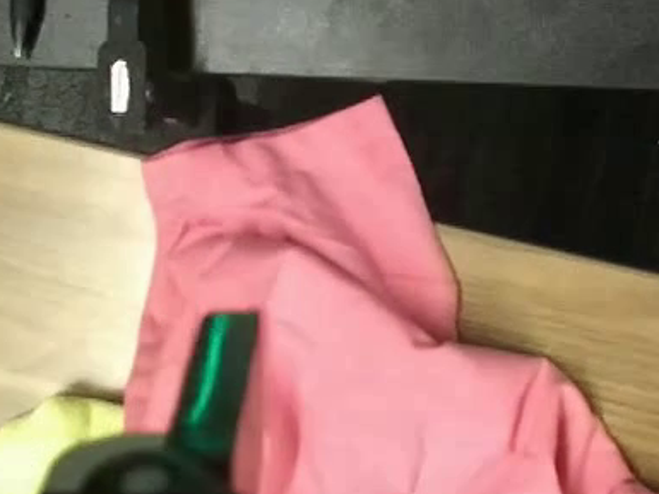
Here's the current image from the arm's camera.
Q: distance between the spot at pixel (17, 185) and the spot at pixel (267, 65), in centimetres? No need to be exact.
About 14 cm
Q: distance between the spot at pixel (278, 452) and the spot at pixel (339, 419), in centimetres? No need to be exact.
About 3 cm
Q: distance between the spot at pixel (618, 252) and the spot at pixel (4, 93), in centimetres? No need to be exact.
About 65 cm
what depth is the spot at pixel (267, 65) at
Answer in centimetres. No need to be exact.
About 49 cm
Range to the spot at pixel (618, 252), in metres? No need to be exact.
About 1.21 m
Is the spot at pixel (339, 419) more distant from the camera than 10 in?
Yes
